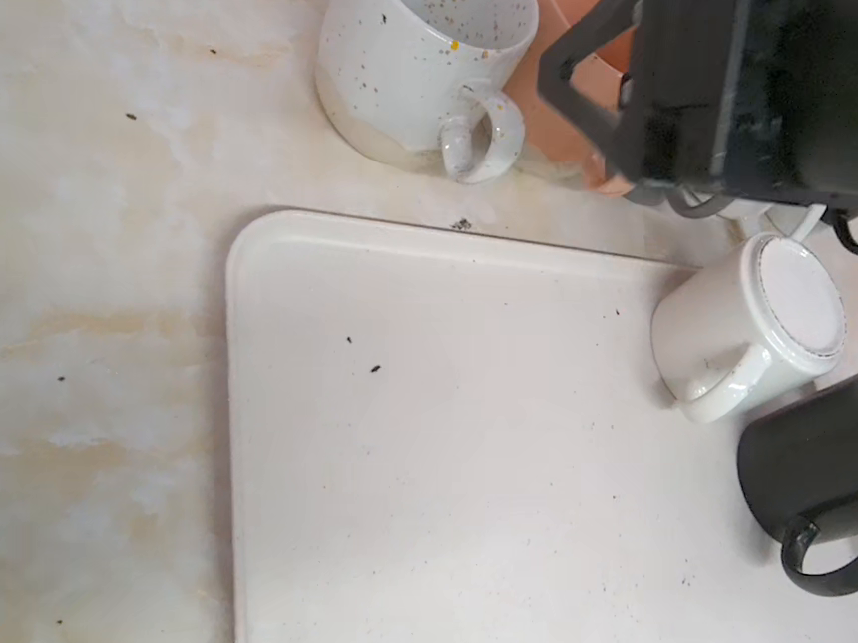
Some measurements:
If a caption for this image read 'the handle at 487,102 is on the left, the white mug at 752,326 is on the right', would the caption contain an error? No
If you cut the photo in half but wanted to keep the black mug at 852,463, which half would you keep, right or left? Right
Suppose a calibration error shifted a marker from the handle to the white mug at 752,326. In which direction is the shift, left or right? Right
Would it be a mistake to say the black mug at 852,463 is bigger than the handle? No
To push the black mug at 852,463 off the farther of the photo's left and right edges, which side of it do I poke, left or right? Right
